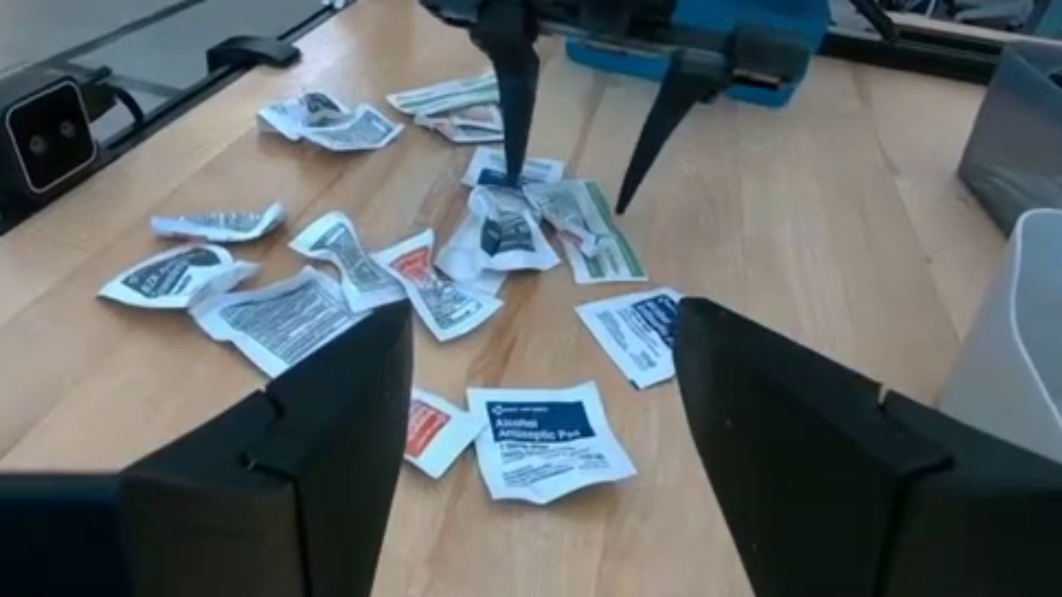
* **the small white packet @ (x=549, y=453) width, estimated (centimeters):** 4.9
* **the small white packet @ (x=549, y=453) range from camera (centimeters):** 24.2
